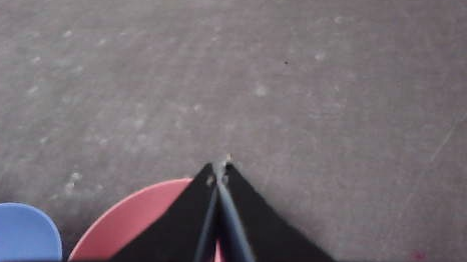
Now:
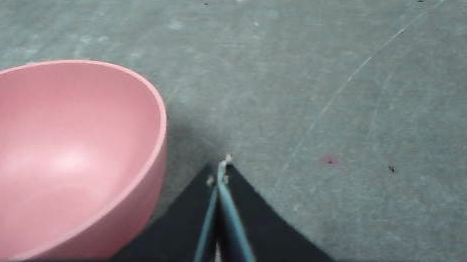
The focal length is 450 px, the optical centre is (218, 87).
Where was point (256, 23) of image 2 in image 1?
[336, 87]
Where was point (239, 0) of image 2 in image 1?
[317, 57]
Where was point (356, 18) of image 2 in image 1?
[435, 81]
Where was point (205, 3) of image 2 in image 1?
[286, 61]
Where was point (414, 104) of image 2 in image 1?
out of view
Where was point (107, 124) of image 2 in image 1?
hidden
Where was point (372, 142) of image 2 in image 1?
[456, 235]
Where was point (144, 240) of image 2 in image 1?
on the gripper
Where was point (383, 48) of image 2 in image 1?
[463, 121]
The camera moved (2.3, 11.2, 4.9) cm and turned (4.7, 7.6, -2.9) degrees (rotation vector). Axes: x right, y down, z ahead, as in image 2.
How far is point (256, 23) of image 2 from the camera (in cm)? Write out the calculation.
In image 1: (336, 87)
Lens distortion: small
Without the rotation = (336, 87) rotated by (-4.7, -7.6, 2.9) degrees = (273, 128)
Parallax in y = 128 - 23 = 105 px
Pixels from centre = 128 - 87 = 41 px
Depth = (focal length × move down - pixels from centre × move ahead) / parallax = (450 × 11.2 - 41 × 4.9) / 105 = (5040 - 200.9) / 105 = 4839.1 / 105 = 46.1 cm
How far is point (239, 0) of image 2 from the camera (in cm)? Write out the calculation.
In image 1: (317, 57)
Lens distortion: small
Without the rotation = (317, 57) rotated by (-4.7, -7.6, 2.9) degrees = (256, 98)
Parallax in y = 98 - 0 = 98 px
Pixels from centre = 98 - 87 = 11 px
Depth = (focal length × move down - pixels from centre × move ahead) / parallax = (450 × 11.2 - 11 × 4.9) / 98 = (5040 - 53.9) / 98 = 4986.1 / 98 = 50.9 cm
